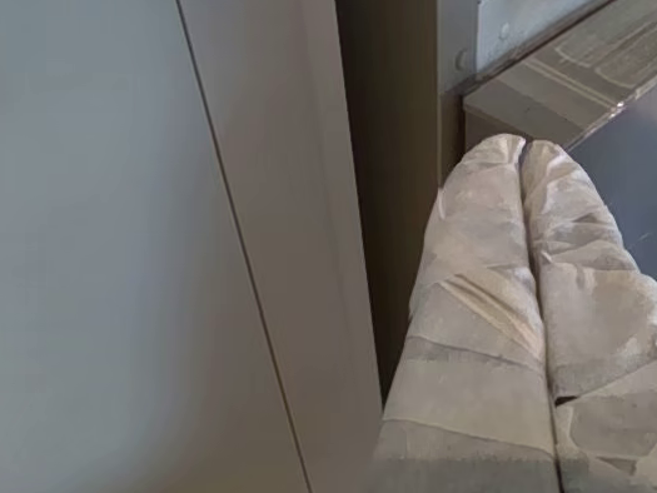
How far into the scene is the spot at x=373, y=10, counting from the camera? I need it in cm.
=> 35.1 cm
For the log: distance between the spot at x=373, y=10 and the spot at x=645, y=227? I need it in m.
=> 0.230 m
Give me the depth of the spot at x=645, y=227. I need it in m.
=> 0.473 m
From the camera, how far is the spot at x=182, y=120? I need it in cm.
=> 29.2 cm
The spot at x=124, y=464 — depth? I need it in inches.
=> 14.5 in
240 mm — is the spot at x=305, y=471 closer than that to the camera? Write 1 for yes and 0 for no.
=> 0
